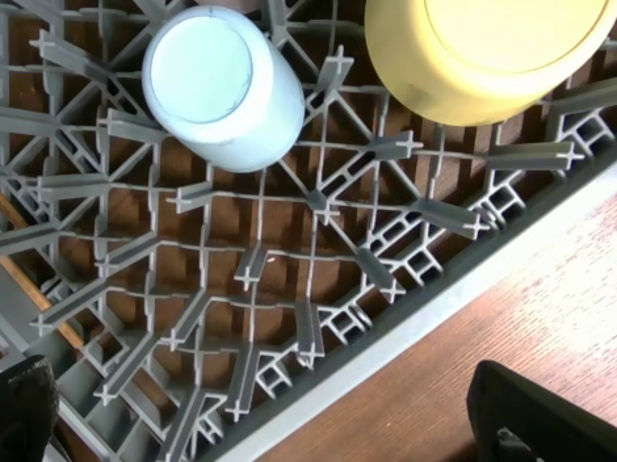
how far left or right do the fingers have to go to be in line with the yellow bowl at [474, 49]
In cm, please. 9.7 cm to the right
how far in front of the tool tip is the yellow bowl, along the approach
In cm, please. 13.4 cm
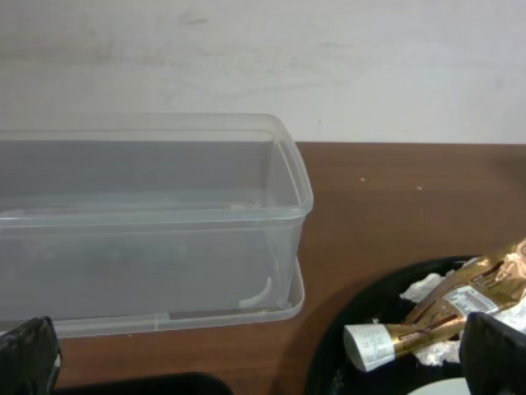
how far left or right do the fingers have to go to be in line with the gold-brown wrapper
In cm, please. 16.5 cm to the right
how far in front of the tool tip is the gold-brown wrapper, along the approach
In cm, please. 17.0 cm
